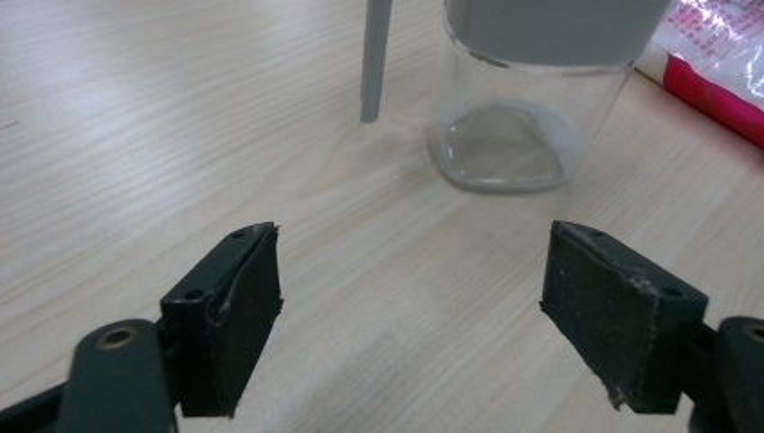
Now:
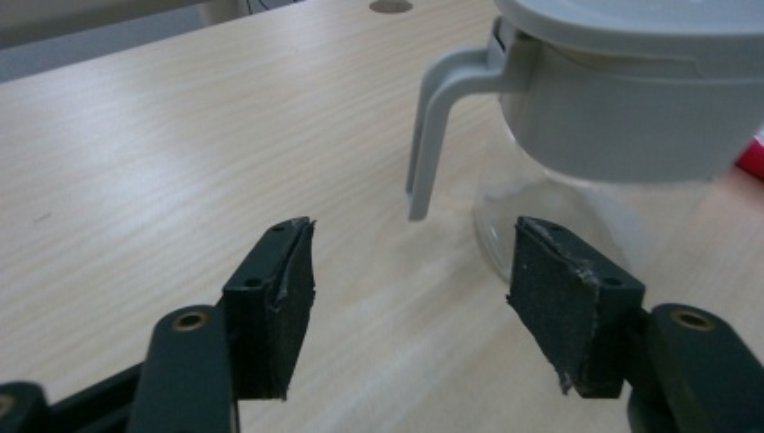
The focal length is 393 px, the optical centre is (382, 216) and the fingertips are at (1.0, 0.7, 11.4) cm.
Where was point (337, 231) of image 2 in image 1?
[297, 141]
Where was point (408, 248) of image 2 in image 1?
[364, 154]
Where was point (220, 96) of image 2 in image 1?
[191, 25]
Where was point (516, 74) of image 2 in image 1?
out of view
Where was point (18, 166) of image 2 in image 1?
out of view
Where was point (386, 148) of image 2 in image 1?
[351, 74]
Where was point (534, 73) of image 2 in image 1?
out of view
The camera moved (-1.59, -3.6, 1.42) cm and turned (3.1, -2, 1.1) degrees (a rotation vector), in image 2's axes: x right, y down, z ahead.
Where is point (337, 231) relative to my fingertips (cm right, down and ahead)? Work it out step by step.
Match in image 1: (297, 141)
Lens distortion: small
Corrected for the turn = (297, 141) rotated by (-3.1, 2, -1.1) degrees = (311, 165)
Parallax in y = 165 - 231 = -66 px
Pixels from centre = 165 - 216 = -51 px
Depth = (focal length × move down - pixels from centre × move ahead) / parallax = (393 × (-3.6) - (-51) × 1.42) / (-66) = (-1414.8 - (-72.42)) / (-66) = -1342.38 / (-66) = 20.3 cm
Right of the camera = (x - centre x) × depth / focal length = (337 - 382) × 20.3 / 393 = -2.3 cm
Down from the camera = (y - centre y) × depth / focal length = (231 - 216) × 20.3 / 393 = 0.8 cm
Offset = (right, down, depth) - fingertips = (-2.3, 0.8, 20.3) - (1.0, 0.7, 11.4) = (-3.3, 0.1, 8.9) cm
If I closed now, would that point be between the fingertips? no
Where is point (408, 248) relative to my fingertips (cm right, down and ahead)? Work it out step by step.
Match in image 1: (364, 154)
Lens distortion: small
Corrected for the turn = (364, 154) rotated by (-3.1, 2, -1.1) degrees = (377, 176)
Parallax in y = 176 - 248 = -72 px
Pixels from centre = 176 - 216 = -40 px
Depth = (focal length × move down - pixels from centre × move ahead) / parallax = (393 × (-3.6) - (-40) × 1.42) / (-72) = (-1414.8 - (-56.8)) / (-72) = -1358 / (-72) = 18.9 cm
Right of the camera = (x - centre x) × depth / focal length = (408 - 382) × 18.9 / 393 = 1.3 cm
Down from the camera = (y - centre y) × depth / focal length = (248 - 216) × 18.9 / 393 = 1.5 cm
Offset = (right, down, depth) - fingertips = (1.3, 1.5, 18.9) - (1.0, 0.7, 11.4) = (0.3, 0.8, 7.5) cm
If I closed now, would that point be between the fingertips? no
